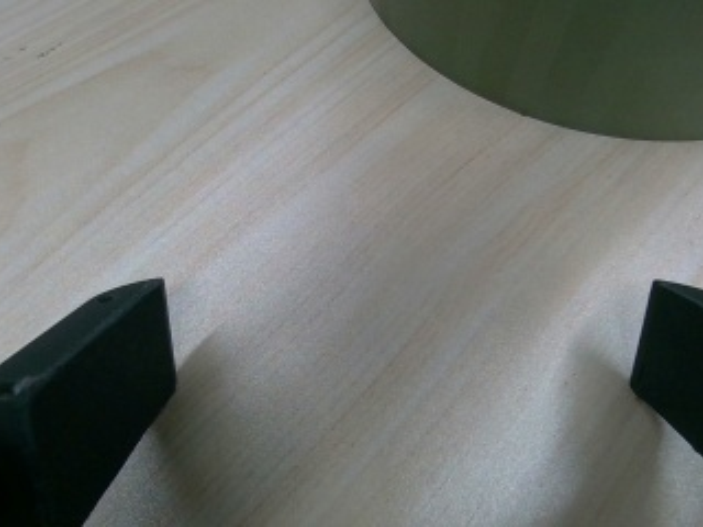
The z-distance from the camera to the spot at x=405, y=345 is 10 cm.
The actual distance between the spot at x=372, y=135 and the spot at x=497, y=69 is close to 4 cm.
Between the spot at x=372, y=135 and the spot at x=655, y=486, the object deeper in the scene is the spot at x=372, y=135.
The camera depth at the spot at x=622, y=391 is 10 cm.
The actual distance between the spot at x=622, y=391 and the spot at x=405, y=345 is close to 5 cm.
From the spot at x=282, y=227 to the spot at x=231, y=468 it is 5 cm.
Depth comparison of the spot at x=231, y=468 and the spot at x=282, y=227: the farther is the spot at x=282, y=227.
